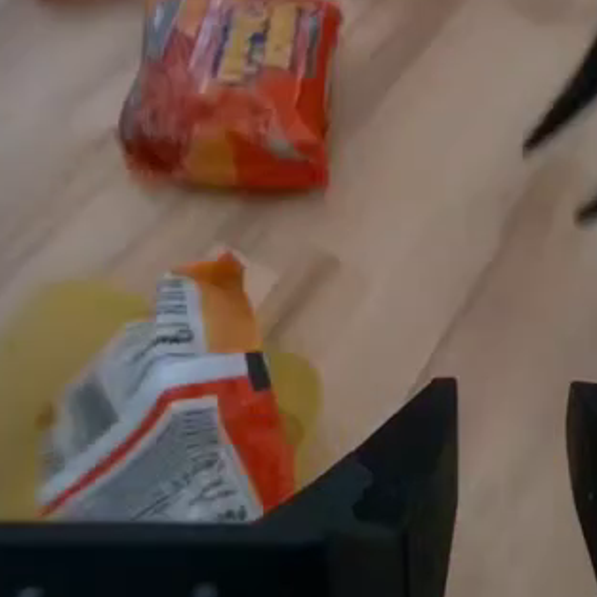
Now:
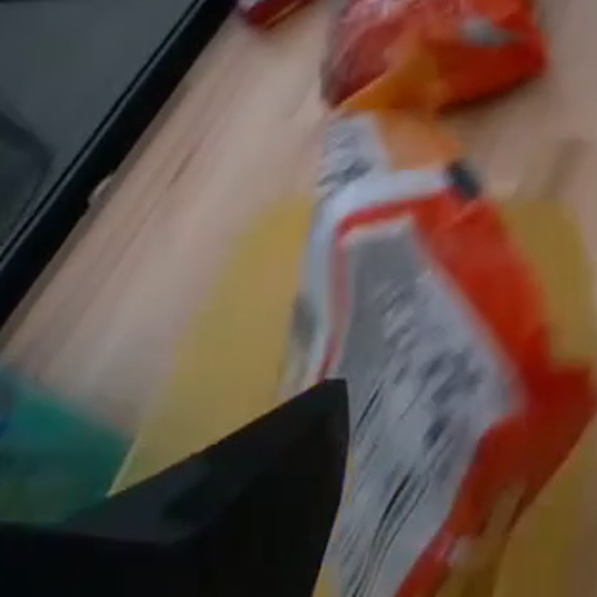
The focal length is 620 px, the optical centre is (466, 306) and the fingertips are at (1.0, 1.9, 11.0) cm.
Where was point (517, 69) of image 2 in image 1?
[301, 180]
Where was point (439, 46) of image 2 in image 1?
[242, 141]
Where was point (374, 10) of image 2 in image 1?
[192, 80]
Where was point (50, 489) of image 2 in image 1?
out of view
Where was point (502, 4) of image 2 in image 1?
[303, 131]
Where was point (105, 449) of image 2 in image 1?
out of view
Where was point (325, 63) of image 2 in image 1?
[130, 105]
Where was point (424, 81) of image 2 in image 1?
[221, 162]
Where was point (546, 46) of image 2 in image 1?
[329, 162]
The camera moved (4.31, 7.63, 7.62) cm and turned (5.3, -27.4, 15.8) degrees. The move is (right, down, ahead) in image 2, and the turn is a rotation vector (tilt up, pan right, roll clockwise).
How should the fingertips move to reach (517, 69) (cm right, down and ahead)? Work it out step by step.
Same point in image 1: (301, 180)
Lens distortion: small
With the camera's turn undone = (301, 180) rotated by (-5.3, 27.4, -15.8) degrees = (580, 248)
Parallax in y = 248 - 69 = 179 px
Pixels from centre = 248 - 306 = -58 px
Depth = (focal length * move down - pixels from centre * move ahead) / parallax = (620 * 7.63 - (-58) * 7.62) / 179 = (4730.6 - (-441.96)) / 179 = 5172.56 / 179 = 28.9 cm
Right of the camera = (x - centre x) * depth / focal length = (517 - 466) * 28.9 / 620 = 2.4 cm
Down from the camera = (y - centre y) * depth / focal length = (69 - 306) * 28.9 / 620 = -11.0 cm
From the fingertips = (right, down, depth) - fingertips = (2.4, -11.0, 28.9) - (1.0, 1.9, 11.0) = (1.4, -12.9, 17.9) cm
Between the fingers? no
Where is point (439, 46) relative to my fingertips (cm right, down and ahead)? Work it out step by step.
Same point in image 1: (242, 141)
Lens distortion: small
With the camera's turn undone = (242, 141) rotated by (-5.3, 27.4, -15.8) degrees = (520, 232)
Parallax in y = 232 - 46 = 186 px
Pixels from centre = 232 - 306 = -74 px
Depth = (focal length * move down - pixels from centre * move ahead) / parallax = (620 * 7.63 - (-74) * 7.62) / 186 = (4730.6 - (-563.88)) / 186 = 5294.48 / 186 = 28.5 cm
Right of the camera = (x - centre x) * depth / focal length = (439 - 466) * 28.5 / 620 = -1.2 cm
Down from the camera = (y - centre y) * depth / focal length = (46 - 306) * 28.5 / 620 = -12.0 cm
From the fingertips = (right, down, depth) - fingertips = (-1.2, -12.0, 28.5) - (1.0, 1.9, 11.0) = (-2.2, -13.9, 17.5) cm
Between the fingers? no
